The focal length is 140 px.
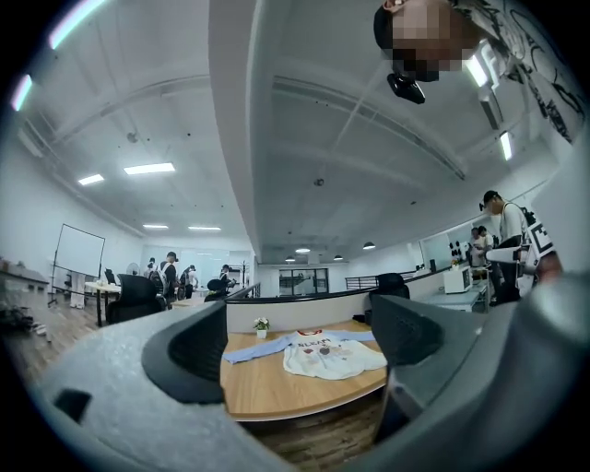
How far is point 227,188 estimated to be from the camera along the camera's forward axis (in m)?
3.824

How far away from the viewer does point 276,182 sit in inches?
140.94

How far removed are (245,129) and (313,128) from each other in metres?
1.939

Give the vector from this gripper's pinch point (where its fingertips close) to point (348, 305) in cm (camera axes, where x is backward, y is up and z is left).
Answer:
(-113.7, -66.8, -46.6)

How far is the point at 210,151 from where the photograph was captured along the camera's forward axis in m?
2.530

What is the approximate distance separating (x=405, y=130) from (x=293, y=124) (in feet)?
6.928

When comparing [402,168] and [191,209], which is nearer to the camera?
[402,168]

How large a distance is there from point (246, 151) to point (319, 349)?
1517mm

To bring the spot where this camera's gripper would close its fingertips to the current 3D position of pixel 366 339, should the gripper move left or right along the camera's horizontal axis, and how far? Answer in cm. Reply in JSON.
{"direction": "right", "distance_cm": 39.9}

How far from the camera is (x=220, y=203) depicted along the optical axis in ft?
14.668

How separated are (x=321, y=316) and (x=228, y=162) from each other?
1.650 m

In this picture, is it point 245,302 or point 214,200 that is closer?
point 245,302

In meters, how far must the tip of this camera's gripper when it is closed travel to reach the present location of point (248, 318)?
1.182

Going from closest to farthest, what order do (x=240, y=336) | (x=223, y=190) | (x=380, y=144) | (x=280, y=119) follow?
(x=240, y=336) → (x=280, y=119) → (x=380, y=144) → (x=223, y=190)

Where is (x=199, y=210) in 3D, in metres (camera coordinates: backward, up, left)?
(-4.717, 0.871, 3.969)

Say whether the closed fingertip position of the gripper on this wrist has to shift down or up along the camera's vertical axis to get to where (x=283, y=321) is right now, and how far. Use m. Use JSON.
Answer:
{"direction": "down", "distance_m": 0.697}

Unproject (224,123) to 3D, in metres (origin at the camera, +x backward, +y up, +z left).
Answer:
(-0.751, 0.769, 0.535)

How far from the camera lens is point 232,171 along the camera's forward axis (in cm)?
123.7

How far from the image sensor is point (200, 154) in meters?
2.526

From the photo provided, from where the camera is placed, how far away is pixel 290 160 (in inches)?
115.88

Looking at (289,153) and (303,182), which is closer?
(289,153)

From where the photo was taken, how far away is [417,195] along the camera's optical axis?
4.104 m

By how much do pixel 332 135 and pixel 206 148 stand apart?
105.89 inches

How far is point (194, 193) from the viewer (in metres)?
3.754

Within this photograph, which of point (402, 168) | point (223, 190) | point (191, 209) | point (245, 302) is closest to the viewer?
point (245, 302)

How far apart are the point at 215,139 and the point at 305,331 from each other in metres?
3.509

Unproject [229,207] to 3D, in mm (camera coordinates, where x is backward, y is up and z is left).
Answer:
(-4818, 934, 2684)
